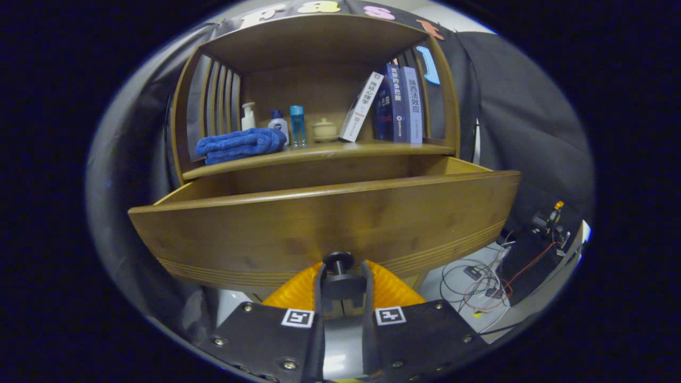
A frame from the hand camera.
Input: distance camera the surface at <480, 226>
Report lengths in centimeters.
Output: approximately 17.4 centimeters
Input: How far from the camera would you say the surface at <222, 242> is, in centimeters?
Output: approximately 12.2 centimeters
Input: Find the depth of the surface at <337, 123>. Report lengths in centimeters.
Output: approximately 55.9 centimeters
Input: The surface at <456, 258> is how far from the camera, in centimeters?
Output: approximately 17.7 centimeters
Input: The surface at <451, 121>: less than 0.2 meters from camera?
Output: no
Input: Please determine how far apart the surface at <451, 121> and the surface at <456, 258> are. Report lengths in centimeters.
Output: approximately 29.5 centimeters
